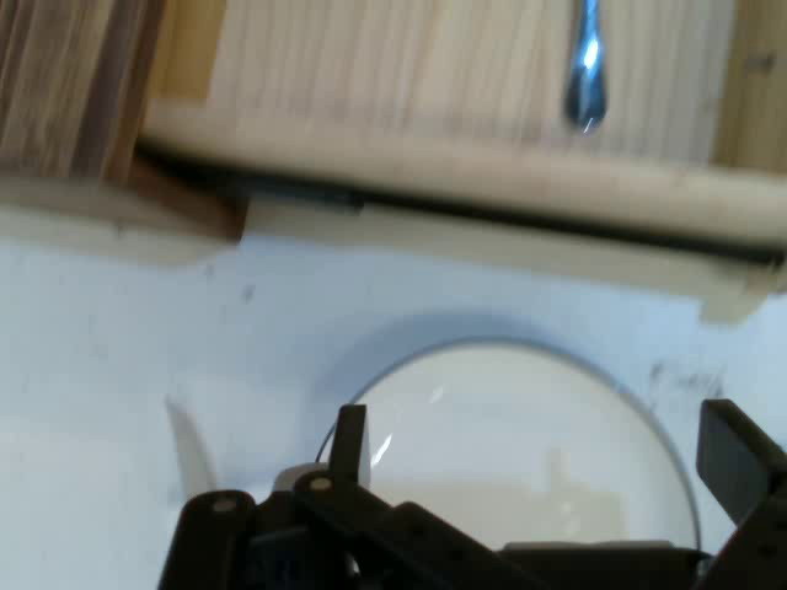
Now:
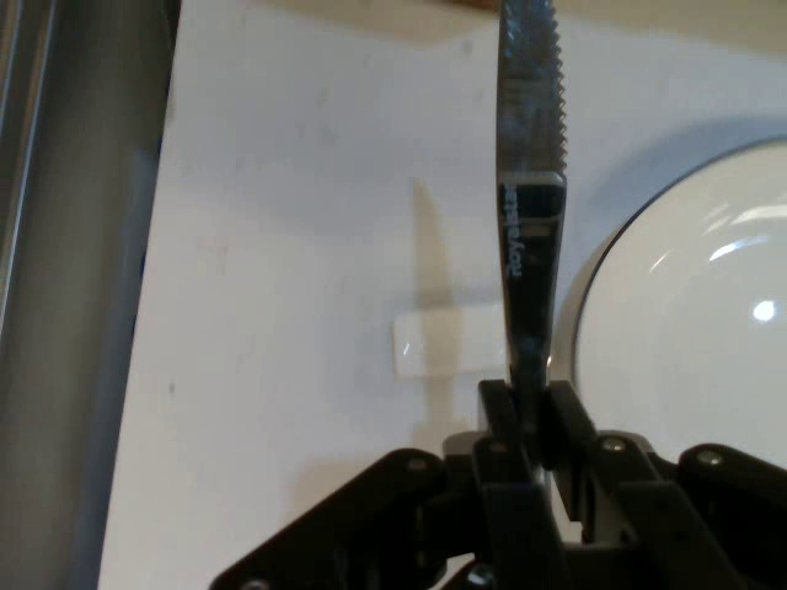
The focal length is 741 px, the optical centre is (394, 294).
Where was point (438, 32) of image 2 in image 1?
[184, 247]
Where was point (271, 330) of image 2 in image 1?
[59, 534]
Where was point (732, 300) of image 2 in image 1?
[445, 471]
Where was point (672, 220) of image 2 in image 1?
[380, 410]
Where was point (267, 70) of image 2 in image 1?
[39, 292]
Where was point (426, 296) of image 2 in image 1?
[193, 490]
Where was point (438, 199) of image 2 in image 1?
[197, 398]
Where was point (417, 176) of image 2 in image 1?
[177, 378]
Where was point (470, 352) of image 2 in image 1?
hidden
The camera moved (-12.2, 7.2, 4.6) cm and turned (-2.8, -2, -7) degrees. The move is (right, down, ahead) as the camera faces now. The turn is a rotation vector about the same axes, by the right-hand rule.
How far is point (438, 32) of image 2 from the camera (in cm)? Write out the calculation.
Match in image 1: (184, 247)
Lens distortion: small
With the camera's turn undone = (184, 247) rotated by (2.8, 2, 7) degrees = (220, 188)
Disparity in x = 220 - 438 = -218 px
Pixels from centre = 220 - 394 = -174 px
Depth = (focal length * move right - pixels from centre * move ahead) / disparity = (741 * (-12.2) - (-174) * 4.6) / (-218) = (-9040.2 - (-800.4)) / (-218) = -8239.8 / (-218) = 37.8 cm
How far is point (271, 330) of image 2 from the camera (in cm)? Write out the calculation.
Match in image 1: (59, 534)
Lens distortion: small
With the camera's turn undone = (59, 534) rotated by (2.8, 2, 7) degrees = (70, 452)
Disparity in x = 70 - 271 = -201 px
Pixels from centre = 70 - 394 = -324 px
Depth = (focal length * move right - pixels from centre * move ahead) / disparity = (741 * (-12.2) - (-324) * 4.6) / (-201) = (-9040.2 - (-1490.4)) / (-201) = -7549.8 / (-201) = 37.6 cm
